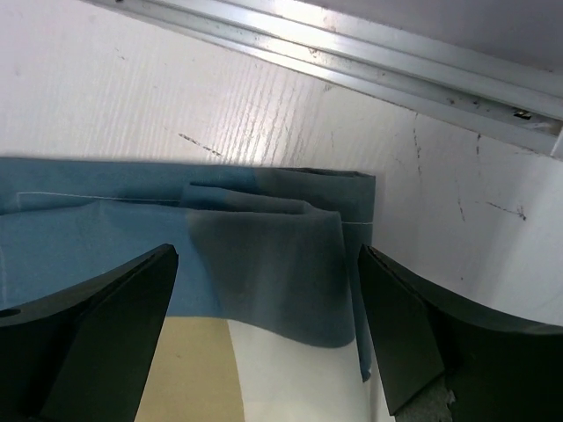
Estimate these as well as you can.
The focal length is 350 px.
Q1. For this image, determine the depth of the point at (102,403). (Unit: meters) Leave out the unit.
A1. 0.090

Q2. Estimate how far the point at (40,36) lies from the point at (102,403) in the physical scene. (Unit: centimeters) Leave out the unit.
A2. 21.5

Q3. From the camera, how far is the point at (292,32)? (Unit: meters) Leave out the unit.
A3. 0.187

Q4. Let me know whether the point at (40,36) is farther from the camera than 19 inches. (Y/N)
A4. N

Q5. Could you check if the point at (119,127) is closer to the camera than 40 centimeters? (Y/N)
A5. Y

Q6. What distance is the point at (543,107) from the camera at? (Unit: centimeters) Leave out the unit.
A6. 17.4

